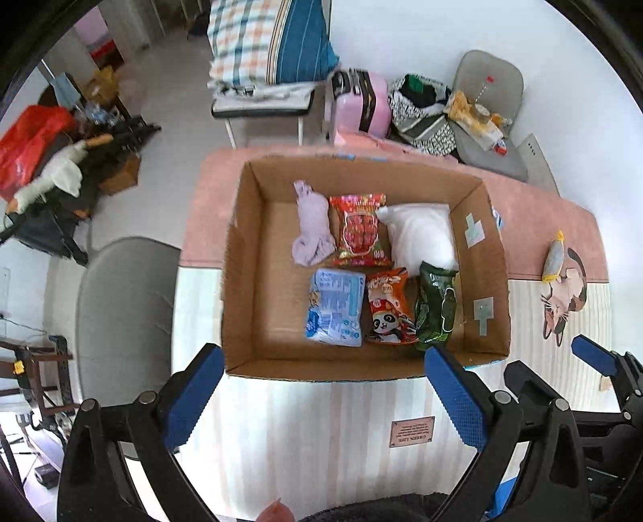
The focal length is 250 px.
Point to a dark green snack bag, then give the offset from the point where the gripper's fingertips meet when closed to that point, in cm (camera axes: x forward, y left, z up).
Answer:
(438, 307), offset (14.8, -14.3, -0.9)

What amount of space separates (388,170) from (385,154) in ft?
0.487

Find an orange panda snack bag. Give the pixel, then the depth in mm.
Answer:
[388, 307], 287 mm

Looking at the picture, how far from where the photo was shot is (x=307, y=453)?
11.21 inches

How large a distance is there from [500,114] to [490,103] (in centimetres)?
8.8

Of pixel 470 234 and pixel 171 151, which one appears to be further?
pixel 171 151

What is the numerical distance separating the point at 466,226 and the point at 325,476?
435 mm

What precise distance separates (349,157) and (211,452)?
45.9cm

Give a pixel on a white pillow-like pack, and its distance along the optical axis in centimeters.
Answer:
[420,237], 29.5 centimeters

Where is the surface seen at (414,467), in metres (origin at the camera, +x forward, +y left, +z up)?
(0.279, -0.147, -0.311)

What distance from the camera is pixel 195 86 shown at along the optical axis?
1.351m

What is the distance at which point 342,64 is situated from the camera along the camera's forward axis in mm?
769

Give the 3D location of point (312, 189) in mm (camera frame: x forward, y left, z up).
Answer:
(325, 14, 114)

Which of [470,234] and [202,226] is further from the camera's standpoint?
[202,226]

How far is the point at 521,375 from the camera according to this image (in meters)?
0.092

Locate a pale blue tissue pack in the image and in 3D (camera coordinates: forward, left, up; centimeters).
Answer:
[335, 307], at (29.0, -1.6, -4.2)

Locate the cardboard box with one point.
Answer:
(244, 281)

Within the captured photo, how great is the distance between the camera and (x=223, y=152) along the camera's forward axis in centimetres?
38.9

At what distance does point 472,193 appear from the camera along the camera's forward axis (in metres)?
0.301

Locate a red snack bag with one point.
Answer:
[361, 231]

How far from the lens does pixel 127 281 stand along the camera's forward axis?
10.78 inches

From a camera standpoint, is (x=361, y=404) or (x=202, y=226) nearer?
(x=361, y=404)

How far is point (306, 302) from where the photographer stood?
0.327 meters
